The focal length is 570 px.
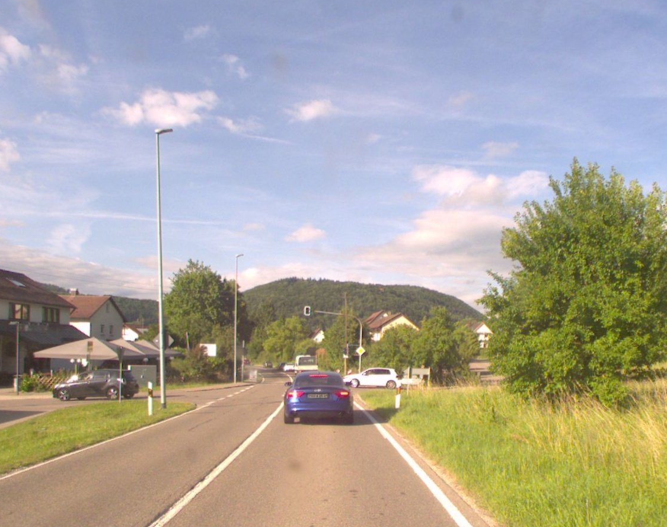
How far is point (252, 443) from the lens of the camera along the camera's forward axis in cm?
1090

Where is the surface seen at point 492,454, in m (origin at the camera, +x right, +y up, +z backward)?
(2.26, -2.66, -7.76)

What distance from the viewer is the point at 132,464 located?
8.69 meters

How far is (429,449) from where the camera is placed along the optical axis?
942 centimetres

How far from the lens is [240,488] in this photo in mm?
6860

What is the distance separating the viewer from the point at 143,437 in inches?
480

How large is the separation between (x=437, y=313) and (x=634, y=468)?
4083 centimetres

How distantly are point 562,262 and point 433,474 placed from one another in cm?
930

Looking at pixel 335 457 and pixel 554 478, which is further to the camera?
pixel 335 457

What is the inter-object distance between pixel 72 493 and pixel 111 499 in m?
0.69

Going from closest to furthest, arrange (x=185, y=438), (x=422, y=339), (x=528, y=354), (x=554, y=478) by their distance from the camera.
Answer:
(x=554, y=478) < (x=185, y=438) < (x=528, y=354) < (x=422, y=339)

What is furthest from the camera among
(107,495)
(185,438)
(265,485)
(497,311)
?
(497,311)

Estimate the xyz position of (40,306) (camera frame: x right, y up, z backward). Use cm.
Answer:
(-2644, -398, -5260)

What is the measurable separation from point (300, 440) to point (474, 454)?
4.10 metres

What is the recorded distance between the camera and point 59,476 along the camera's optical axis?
308 inches

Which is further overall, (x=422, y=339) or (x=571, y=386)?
(x=422, y=339)

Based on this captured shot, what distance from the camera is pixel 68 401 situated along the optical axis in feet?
96.6

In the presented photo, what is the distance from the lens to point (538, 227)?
54.6 feet

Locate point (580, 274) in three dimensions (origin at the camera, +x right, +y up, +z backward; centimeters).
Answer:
(665, -33, -1553)

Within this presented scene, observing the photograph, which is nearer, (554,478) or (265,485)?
(554,478)

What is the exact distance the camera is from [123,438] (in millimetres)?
11916

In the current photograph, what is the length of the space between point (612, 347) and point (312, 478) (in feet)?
28.6

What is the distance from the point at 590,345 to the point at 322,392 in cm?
636
